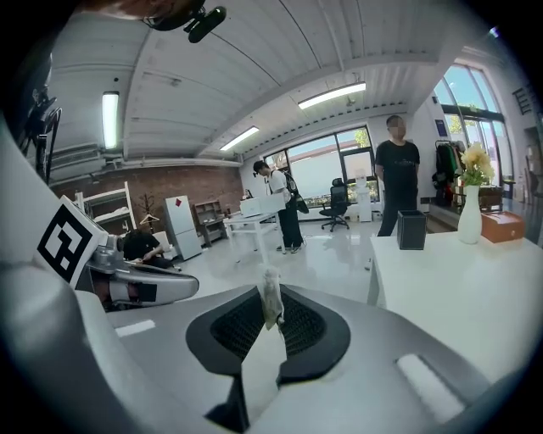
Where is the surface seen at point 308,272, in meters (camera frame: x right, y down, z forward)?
(0.468, 0.650, 1.501)

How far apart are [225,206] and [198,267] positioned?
251.8 centimetres

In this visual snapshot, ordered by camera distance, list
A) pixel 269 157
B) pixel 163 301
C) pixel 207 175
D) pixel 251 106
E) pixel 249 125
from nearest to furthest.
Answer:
pixel 163 301 < pixel 251 106 < pixel 249 125 < pixel 207 175 < pixel 269 157

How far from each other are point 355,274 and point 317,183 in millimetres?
3115

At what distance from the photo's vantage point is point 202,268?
217.2 centimetres

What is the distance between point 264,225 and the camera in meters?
2.059

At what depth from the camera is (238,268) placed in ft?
6.448

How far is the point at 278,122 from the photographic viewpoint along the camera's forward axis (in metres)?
2.799

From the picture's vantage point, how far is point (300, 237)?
218.1 centimetres

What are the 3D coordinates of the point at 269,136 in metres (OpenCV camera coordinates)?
(-0.048, -2.587, 3.537)

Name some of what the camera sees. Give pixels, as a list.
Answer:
- table [450,288]

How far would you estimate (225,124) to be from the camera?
2314 millimetres

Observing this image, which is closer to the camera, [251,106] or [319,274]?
[319,274]

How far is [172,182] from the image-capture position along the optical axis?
2894 mm

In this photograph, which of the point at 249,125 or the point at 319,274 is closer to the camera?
the point at 319,274

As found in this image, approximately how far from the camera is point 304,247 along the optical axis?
2.222 metres

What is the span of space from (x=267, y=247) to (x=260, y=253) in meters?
0.220

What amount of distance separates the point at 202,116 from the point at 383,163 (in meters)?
2.975
